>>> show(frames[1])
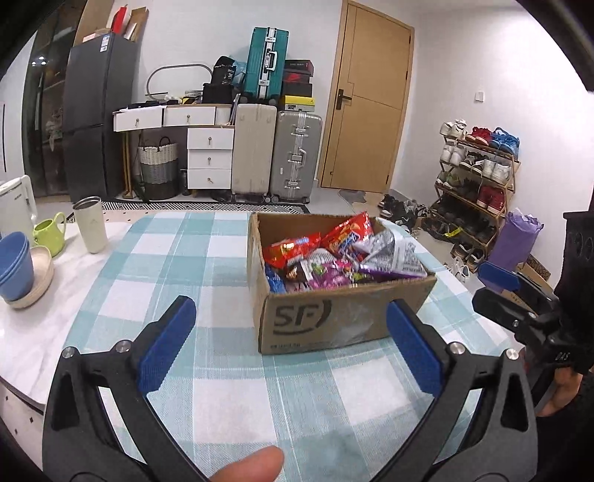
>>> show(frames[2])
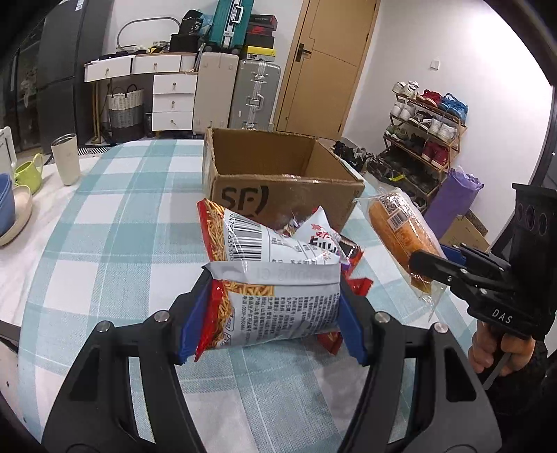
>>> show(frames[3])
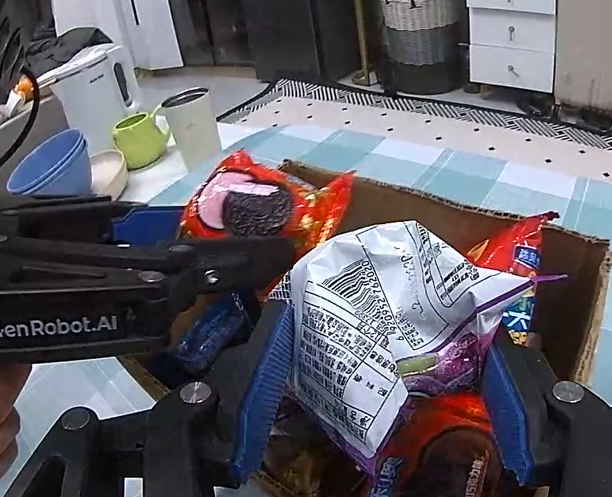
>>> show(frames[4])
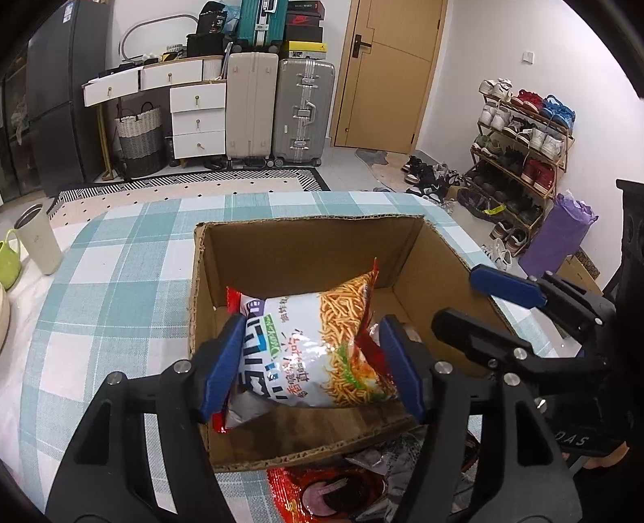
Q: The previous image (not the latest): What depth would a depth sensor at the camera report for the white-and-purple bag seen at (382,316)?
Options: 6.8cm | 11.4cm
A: 11.4cm
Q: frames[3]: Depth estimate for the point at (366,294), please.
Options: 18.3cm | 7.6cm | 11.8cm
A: 11.8cm
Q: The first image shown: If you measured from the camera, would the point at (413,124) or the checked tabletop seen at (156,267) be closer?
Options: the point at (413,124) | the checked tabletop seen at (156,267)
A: the checked tabletop seen at (156,267)
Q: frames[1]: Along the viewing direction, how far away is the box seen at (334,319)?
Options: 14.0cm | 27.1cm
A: 27.1cm
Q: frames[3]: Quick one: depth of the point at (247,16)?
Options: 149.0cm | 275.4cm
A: 275.4cm
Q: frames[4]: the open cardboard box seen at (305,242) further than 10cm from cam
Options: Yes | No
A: Yes
